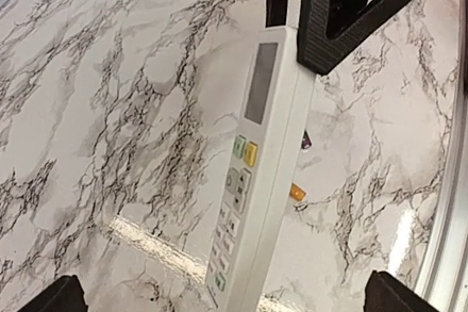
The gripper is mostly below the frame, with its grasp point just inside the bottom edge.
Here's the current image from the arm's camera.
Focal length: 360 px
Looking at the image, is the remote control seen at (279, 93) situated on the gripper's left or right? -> Right.
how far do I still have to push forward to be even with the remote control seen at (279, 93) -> 77 millimeters.
